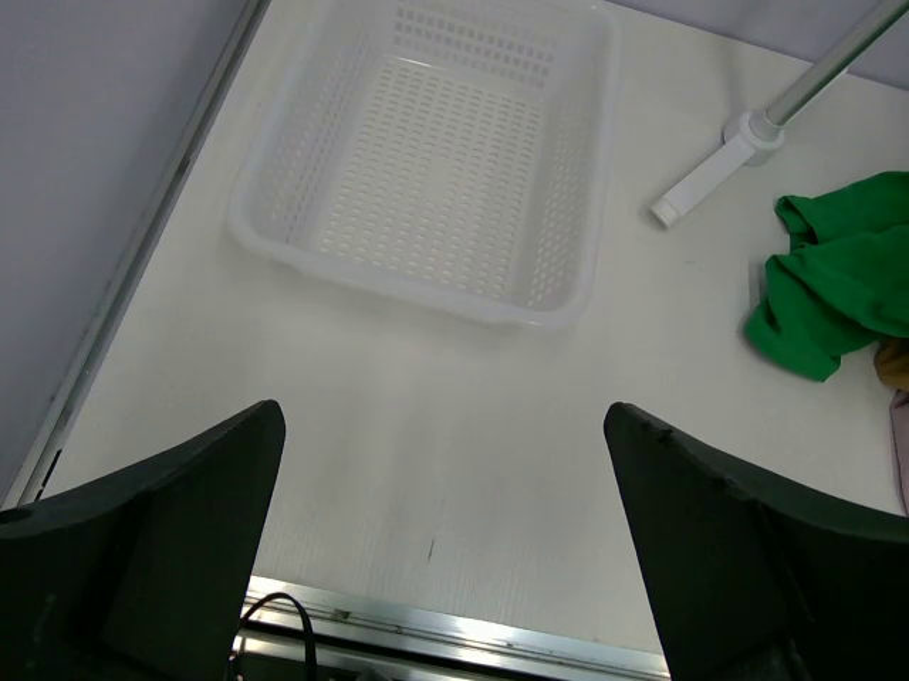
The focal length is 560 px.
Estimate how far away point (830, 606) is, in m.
0.06
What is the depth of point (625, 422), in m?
0.14
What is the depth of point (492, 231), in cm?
52.7
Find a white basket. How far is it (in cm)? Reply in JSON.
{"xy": [428, 166], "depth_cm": 54.2}
